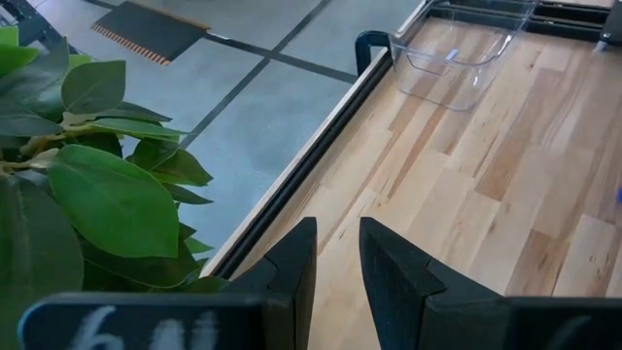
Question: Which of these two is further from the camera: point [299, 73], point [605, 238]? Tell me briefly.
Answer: Point [299, 73] is deeper.

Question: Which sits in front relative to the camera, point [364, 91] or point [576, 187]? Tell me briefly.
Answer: Looks like point [576, 187].

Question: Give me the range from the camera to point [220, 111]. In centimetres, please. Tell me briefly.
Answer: Close to 202.7 cm.

